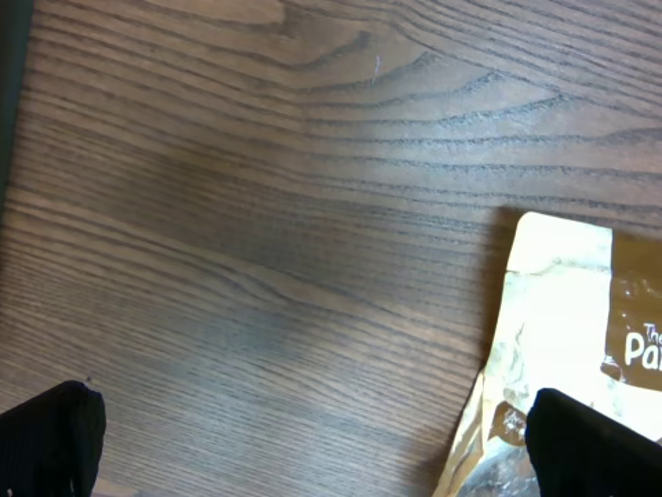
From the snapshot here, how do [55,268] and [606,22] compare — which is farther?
[55,268]

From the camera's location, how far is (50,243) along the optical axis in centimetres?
23.3

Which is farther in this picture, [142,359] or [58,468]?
[142,359]

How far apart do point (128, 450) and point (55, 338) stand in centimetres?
8.0

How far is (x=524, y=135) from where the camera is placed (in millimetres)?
215

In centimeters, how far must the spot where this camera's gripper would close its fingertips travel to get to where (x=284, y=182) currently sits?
14.5

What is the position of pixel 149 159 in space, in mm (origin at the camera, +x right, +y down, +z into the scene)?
(-92, -45, 222)

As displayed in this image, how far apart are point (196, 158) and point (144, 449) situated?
0.580 ft

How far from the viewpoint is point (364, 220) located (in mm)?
226

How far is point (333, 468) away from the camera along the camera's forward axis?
262 mm

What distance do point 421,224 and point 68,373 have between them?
0.22 m

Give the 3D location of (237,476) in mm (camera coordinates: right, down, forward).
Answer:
(-56, 137, 265)

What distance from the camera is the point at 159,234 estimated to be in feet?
0.76

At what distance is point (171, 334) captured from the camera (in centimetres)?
24.4

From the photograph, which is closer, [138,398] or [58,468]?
[58,468]

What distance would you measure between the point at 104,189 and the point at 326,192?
0.12 m

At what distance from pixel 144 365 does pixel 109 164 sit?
4.41 inches

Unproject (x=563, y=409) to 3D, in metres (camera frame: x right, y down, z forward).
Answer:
(0.044, 0.030, 0.086)

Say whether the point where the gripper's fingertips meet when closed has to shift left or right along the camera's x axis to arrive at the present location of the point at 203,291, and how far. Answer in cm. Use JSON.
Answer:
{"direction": "left", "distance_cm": 6.3}

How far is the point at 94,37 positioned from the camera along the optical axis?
0.21 m

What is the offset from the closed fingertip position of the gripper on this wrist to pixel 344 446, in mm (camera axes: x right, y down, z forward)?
(13, 80, 163)

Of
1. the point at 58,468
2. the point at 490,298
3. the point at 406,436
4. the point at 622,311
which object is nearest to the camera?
the point at 58,468

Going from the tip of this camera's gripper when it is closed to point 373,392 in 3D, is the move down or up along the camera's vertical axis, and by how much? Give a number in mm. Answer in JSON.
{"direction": "down", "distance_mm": 46}

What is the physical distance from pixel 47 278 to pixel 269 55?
0.552 feet

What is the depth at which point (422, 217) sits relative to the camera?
225 millimetres

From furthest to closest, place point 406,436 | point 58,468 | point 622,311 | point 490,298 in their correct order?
point 406,436, point 490,298, point 622,311, point 58,468

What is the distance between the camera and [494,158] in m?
0.22
